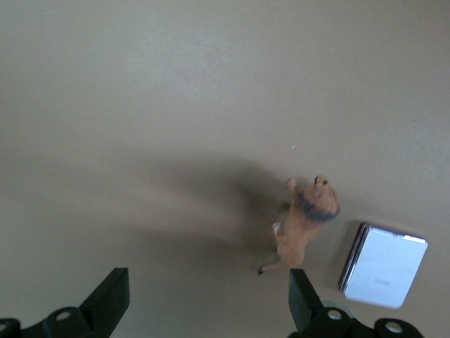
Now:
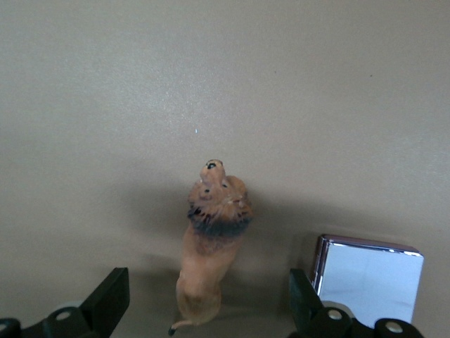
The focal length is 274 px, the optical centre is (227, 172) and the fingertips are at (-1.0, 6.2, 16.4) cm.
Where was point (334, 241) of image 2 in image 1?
[372, 227]
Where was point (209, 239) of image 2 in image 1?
[311, 221]
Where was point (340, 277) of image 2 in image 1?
[372, 251]
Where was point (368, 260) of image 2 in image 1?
[391, 243]
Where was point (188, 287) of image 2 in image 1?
[291, 246]
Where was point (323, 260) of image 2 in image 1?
[362, 240]
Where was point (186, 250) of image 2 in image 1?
[292, 224]
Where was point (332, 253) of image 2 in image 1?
[369, 235]
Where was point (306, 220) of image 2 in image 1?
[355, 212]
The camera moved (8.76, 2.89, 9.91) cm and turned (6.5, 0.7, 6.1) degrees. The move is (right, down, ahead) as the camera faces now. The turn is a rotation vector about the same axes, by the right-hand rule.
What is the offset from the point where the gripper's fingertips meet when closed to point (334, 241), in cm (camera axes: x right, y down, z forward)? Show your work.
Same point in image 1: (372, 227)
Lens distortion: small
With the camera's turn undone = (372, 227) rotated by (-6.5, -0.7, -6.1) degrees = (378, 244)
Shift in x = 378 - 334 = 44 px
Pixels from centre = 378 - 227 = 151 px
Depth = (focal length * move right - pixels from centre * move ahead) / shift = (274 * 8.76 - 151 * 9.91) / 44 = (2400.24 - 1496.41) / 44 = 903.83 / 44 = 20.5 cm
Right of the camera = (x - centre x) * depth / focal length = (334 - 227) * 20.5 / 274 = 8.0 cm
Down from the camera = (y - centre y) * depth / focal length = (241 - 172) * 20.5 / 274 = 5.2 cm
From the fingertips = (right, down, depth) - fingertips = (8.0, 5.2, 20.5) - (-1.0, 6.2, 16.4) = (9.0, -1.0, 4.1) cm
Between the fingers? no
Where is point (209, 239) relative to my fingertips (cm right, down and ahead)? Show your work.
Same point in image 1: (311, 221)
Lens distortion: small
With the camera's turn undone = (311, 221) rotated by (-6.5, -0.7, -6.1) degrees = (316, 244)
Shift in x = 316 - 209 = 107 px
Pixels from centre = 316 - 227 = 89 px
Depth = (focal length * move right - pixels from centre * move ahead) / shift = (274 * 8.76 - 89 * 9.91) / 107 = (2400.24 - 881.99) / 107 = 1518.25 / 107 = 14.2 cm
Right of the camera = (x - centre x) * depth / focal length = (209 - 227) * 14.2 / 274 = -0.9 cm
Down from the camera = (y - centre y) * depth / focal length = (239 - 172) * 14.2 / 274 = 3.5 cm
From the fingertips = (right, down, depth) - fingertips = (-0.9, 3.5, 14.2) - (-1.0, 6.2, 16.4) = (0.1, -2.7, -2.2) cm
Between the fingers? no
